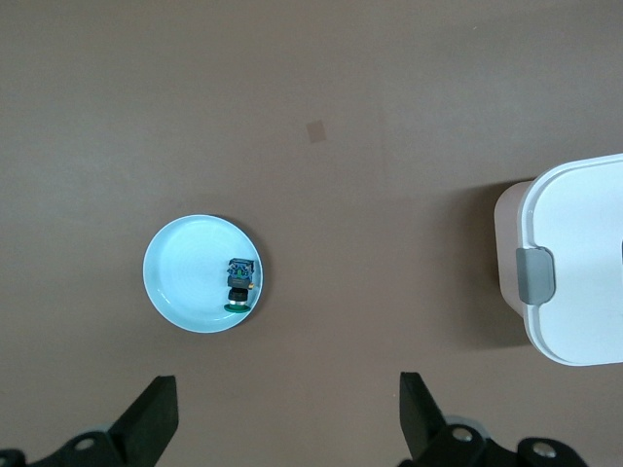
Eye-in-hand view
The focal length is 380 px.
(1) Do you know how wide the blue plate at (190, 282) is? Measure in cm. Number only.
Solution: 18.3
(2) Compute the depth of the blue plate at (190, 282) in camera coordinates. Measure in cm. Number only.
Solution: 59.0
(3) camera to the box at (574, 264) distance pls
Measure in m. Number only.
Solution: 0.411
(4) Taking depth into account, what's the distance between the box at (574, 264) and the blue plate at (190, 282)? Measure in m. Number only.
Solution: 0.515
